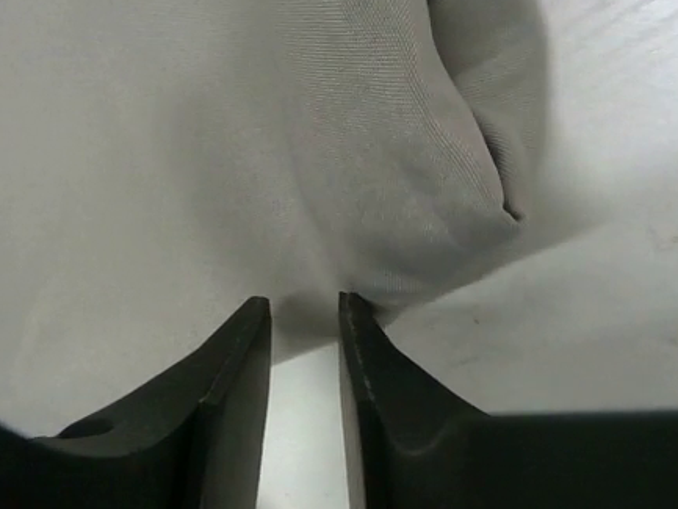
Going straight from the surface at (437, 285) to the placemat @ (135, 52) covers 12.1 cm.
Between the placemat @ (135, 52) and the surface at (437, 285), the object deeper in the scene is the placemat @ (135, 52).
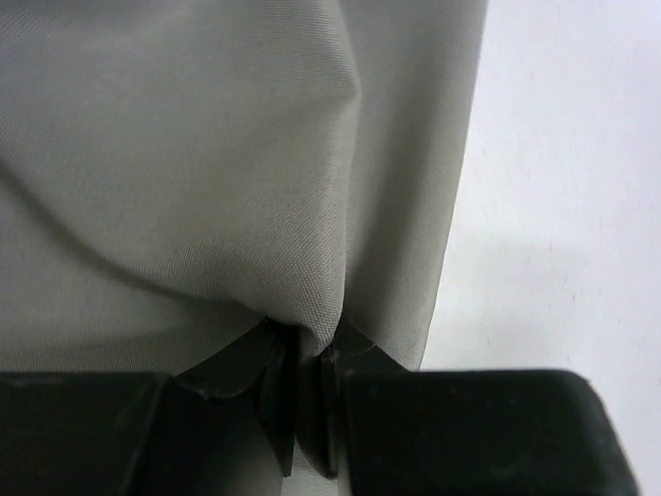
Going straight from the placemat @ (238, 155) to the surface at (123, 132) covers 3.7 cm.
Between the surface at (420, 337) and the placemat @ (238, 155), the object deeper in the scene is the surface at (420, 337).
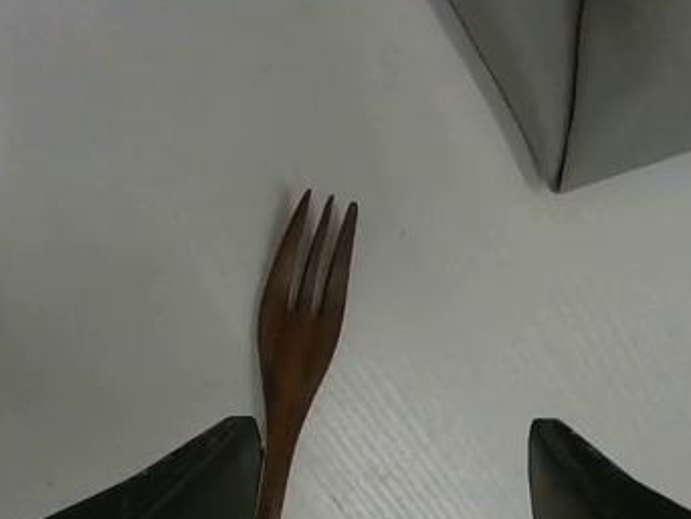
Going straight from the surface at (142, 410) to the fork @ (289, 419) covers 3.9 cm.
